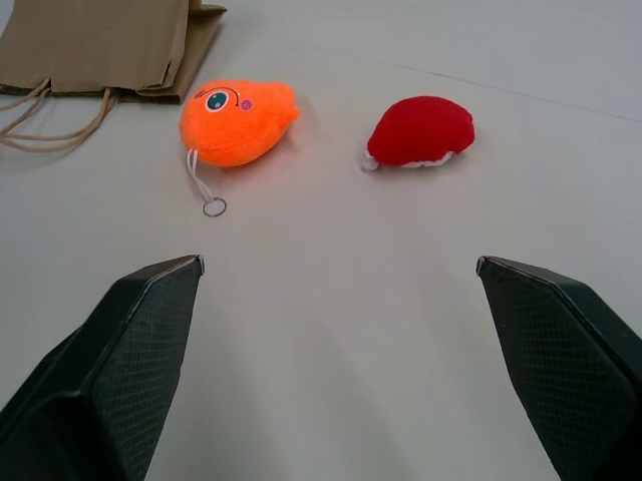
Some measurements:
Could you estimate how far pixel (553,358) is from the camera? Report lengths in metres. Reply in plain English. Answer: 0.071 metres from the camera.
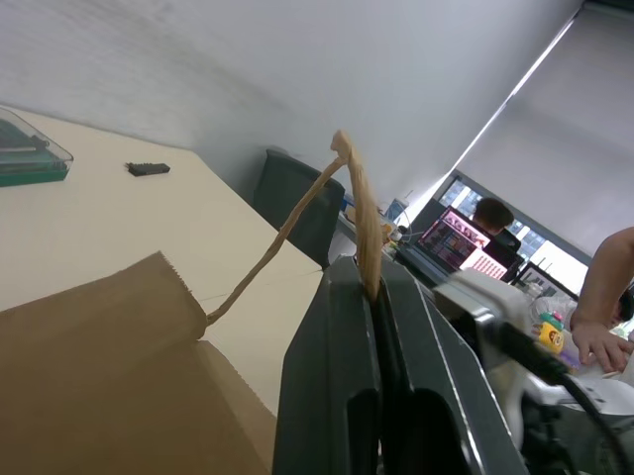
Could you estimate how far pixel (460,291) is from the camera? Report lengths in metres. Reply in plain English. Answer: 0.210 metres from the camera.
